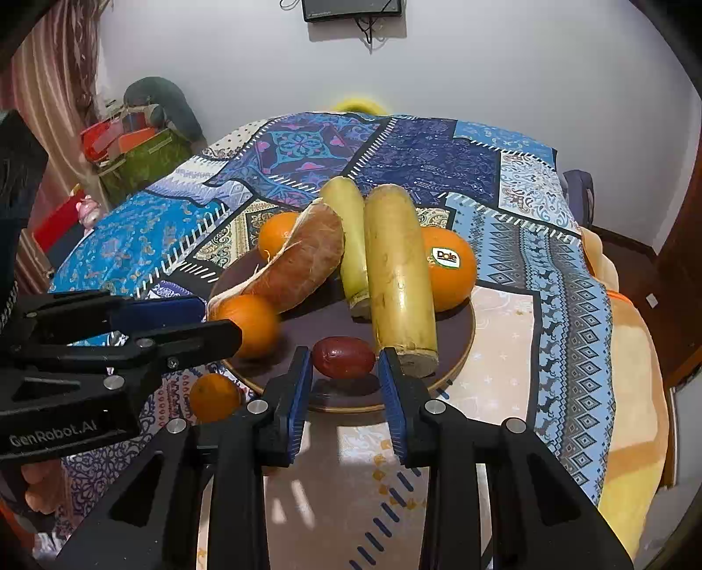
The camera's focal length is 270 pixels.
Could you work out the distance between the spot at pixel 188,137 and the spot at pixel 338,305 in m?
Answer:
1.550
At what distance from the camera does the spot at pixel 336,357 appear in m?
Answer:
0.116
Which one's further back, the spot at pixel 252,112 or the spot at pixel 431,240?
Answer:
spot at pixel 252,112
